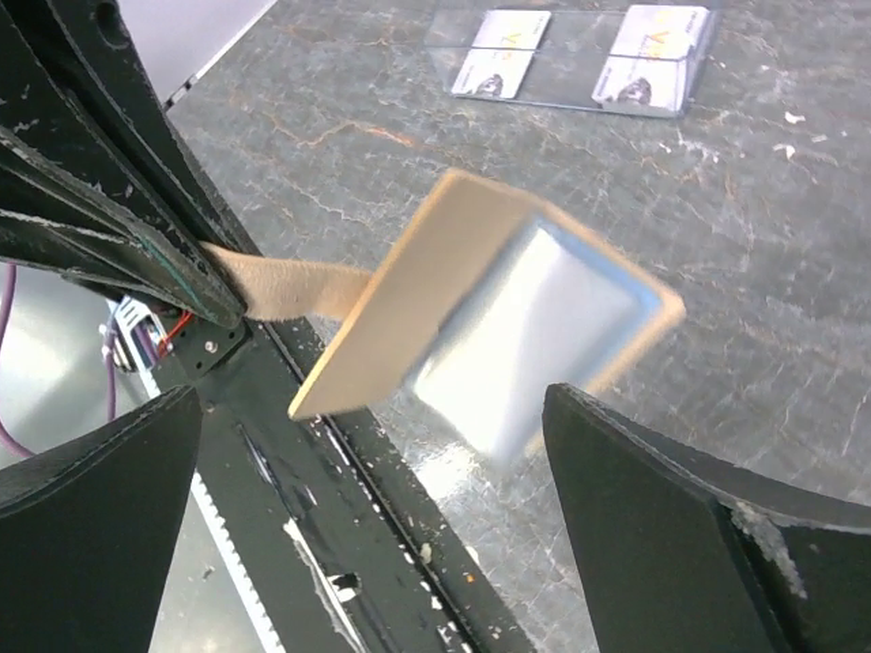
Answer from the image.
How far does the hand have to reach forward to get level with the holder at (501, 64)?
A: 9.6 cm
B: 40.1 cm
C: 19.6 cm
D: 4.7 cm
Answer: B
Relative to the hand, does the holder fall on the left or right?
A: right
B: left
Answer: A
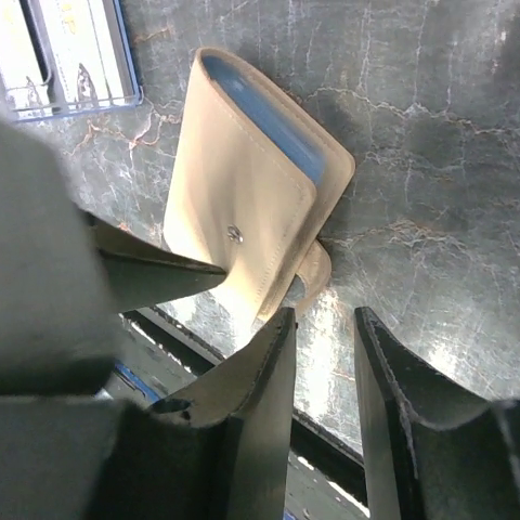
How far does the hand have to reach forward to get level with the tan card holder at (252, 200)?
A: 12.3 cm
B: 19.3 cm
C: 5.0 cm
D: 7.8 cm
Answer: C
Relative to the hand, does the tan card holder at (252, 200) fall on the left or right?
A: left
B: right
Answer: A
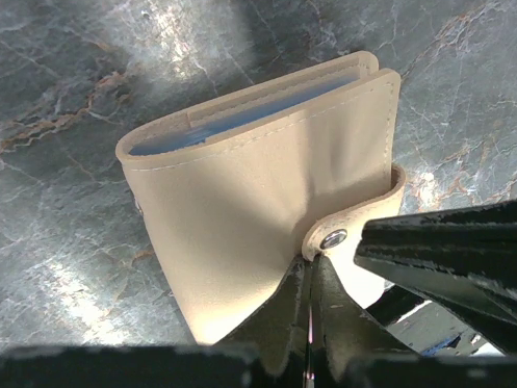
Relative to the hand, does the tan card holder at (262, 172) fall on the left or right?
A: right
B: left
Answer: B
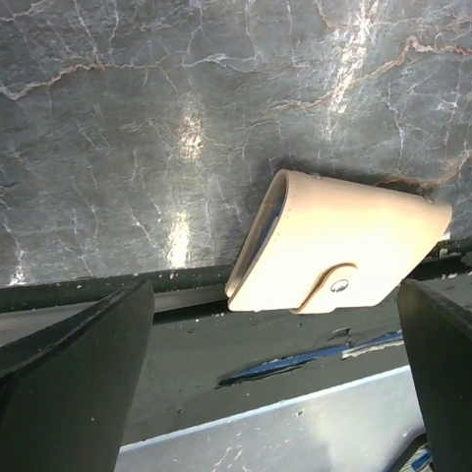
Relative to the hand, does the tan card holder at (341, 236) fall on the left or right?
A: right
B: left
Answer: A
